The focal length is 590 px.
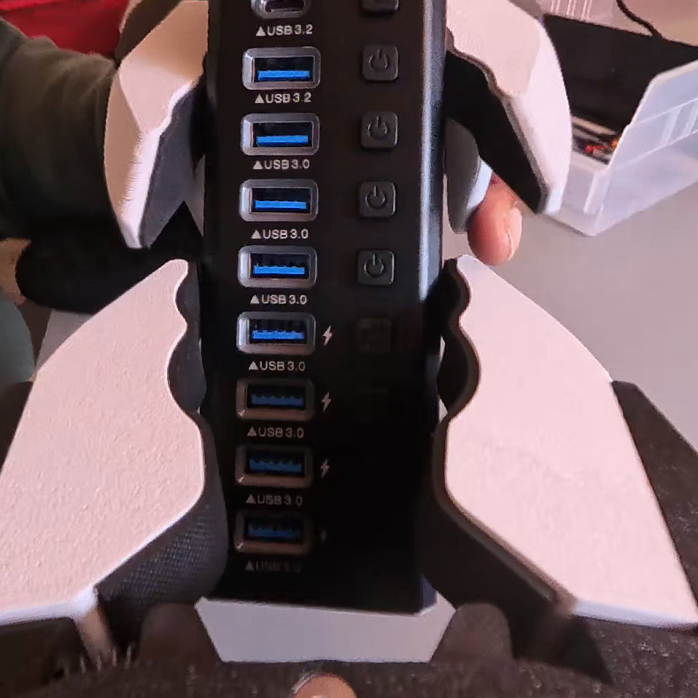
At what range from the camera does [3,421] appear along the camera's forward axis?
8.3cm

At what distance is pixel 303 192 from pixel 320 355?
33mm

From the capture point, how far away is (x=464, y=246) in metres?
0.346

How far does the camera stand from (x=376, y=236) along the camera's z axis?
4.54 inches

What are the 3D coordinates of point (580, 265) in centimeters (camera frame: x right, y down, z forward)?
(13.3, -5.1, 34.6)

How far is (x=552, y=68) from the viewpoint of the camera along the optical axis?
0.398ft

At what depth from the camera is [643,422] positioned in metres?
0.087

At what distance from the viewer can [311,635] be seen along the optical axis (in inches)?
7.92

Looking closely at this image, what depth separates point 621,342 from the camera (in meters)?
0.299

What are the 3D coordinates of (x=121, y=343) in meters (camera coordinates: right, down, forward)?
(-0.039, -0.001, 0.098)

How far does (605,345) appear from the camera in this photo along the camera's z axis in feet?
0.977

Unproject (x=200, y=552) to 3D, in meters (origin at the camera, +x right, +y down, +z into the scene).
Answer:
(-0.019, 0.024, 0.073)

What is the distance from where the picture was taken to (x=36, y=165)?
13.06 inches
